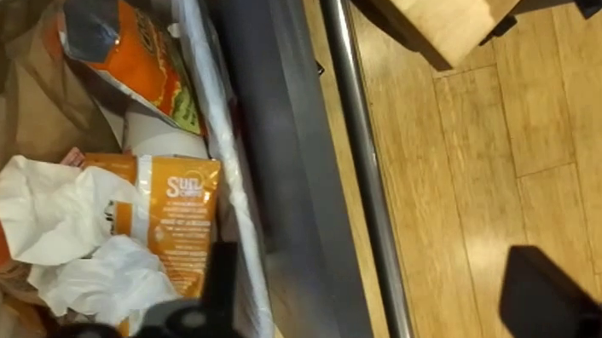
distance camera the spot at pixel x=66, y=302 About 48.3 cm
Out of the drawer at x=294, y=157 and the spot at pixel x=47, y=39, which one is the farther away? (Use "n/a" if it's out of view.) The spot at pixel x=47, y=39
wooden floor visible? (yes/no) Yes
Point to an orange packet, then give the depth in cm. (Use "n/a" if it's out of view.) x=188, y=216, 49.7 cm
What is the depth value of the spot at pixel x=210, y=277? About 13.7 cm
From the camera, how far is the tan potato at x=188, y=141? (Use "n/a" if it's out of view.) n/a
